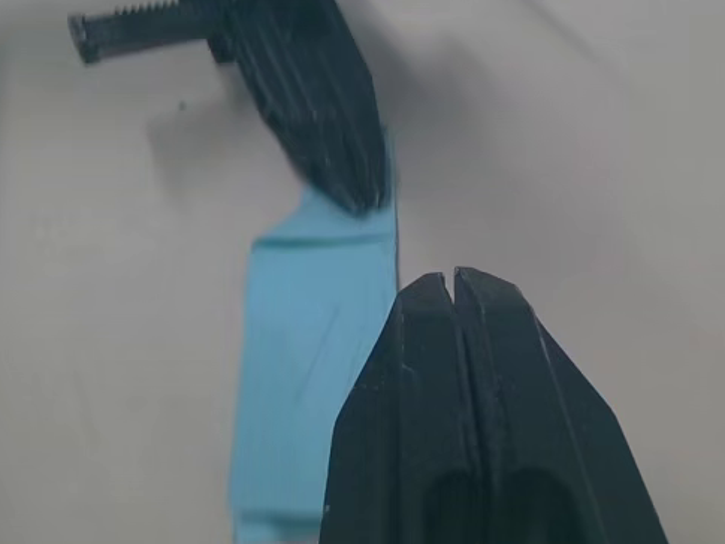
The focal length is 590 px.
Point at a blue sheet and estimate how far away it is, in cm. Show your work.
Pixel: (320, 283)
Endpoints: (295, 538), (330, 204)
Apparent span = √((330 - 295)² + (538 - 204)²) = 336 px
Physical span ≈ 9.3 cm
Depth = focal length × physical span / apparent span = 590 × 9.3 / 336 = 16.3 cm
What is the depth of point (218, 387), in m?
0.154
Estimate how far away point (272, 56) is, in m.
0.169
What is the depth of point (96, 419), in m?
0.151
